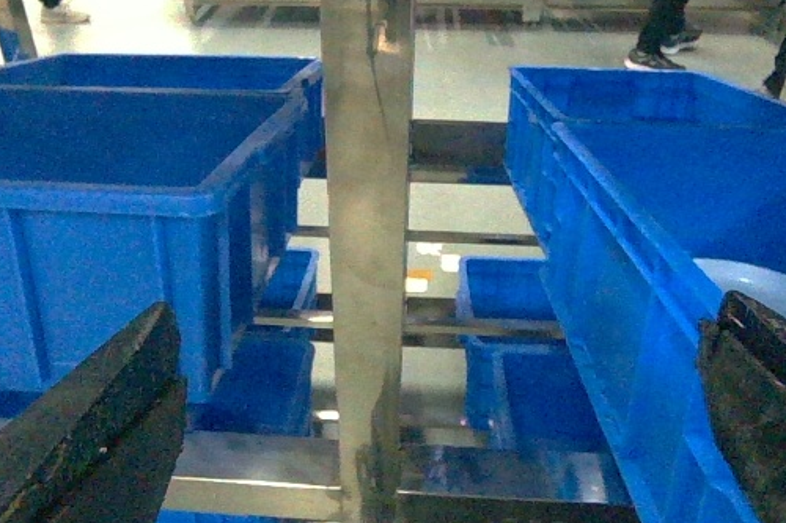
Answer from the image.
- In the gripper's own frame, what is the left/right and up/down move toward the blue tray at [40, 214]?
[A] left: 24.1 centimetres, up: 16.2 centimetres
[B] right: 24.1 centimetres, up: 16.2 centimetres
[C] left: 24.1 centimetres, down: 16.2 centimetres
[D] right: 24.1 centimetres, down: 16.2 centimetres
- [C]
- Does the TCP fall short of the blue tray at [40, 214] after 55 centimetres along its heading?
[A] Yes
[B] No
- [B]
